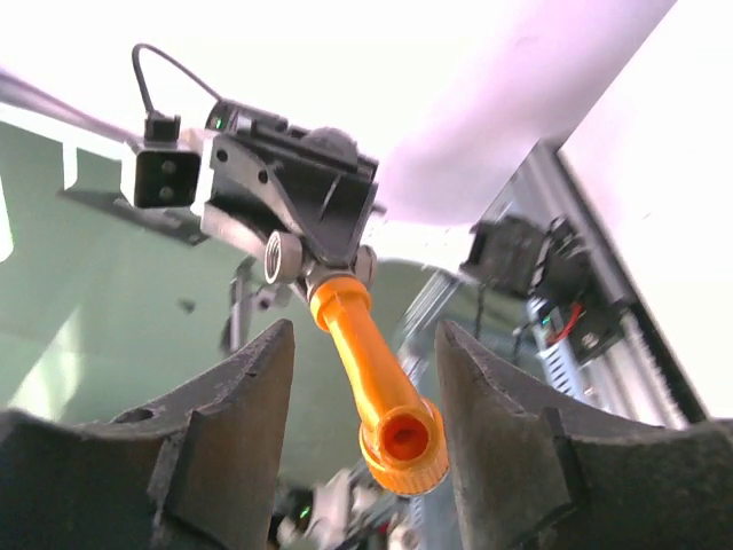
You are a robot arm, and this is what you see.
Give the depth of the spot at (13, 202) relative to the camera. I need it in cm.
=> Depth: 109.7 centimetres.
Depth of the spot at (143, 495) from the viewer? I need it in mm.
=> Looks like 54 millimetres.
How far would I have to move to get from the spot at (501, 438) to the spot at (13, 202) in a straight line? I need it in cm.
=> ~138.0 centimetres
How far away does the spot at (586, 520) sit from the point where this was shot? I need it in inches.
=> Looks like 2.2 inches.
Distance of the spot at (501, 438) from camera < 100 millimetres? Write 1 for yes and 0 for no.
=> 1
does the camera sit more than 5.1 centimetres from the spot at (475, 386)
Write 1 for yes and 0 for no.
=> 1
